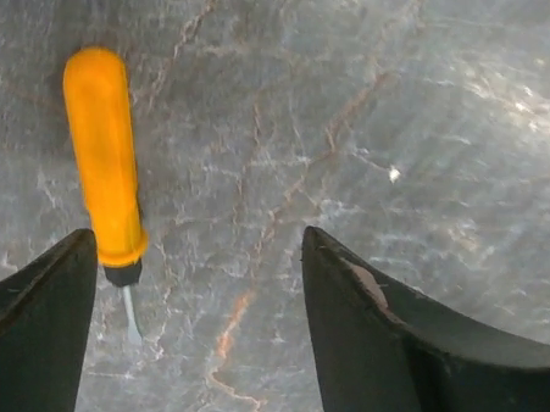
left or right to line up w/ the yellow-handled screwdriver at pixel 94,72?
The yellow-handled screwdriver lies to the gripper's left.
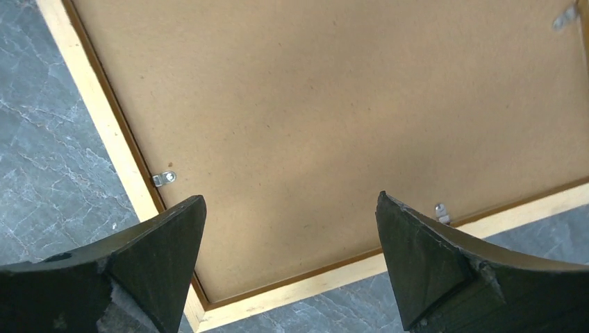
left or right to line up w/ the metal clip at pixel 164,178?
The metal clip at pixel 164,178 lies to the gripper's left.
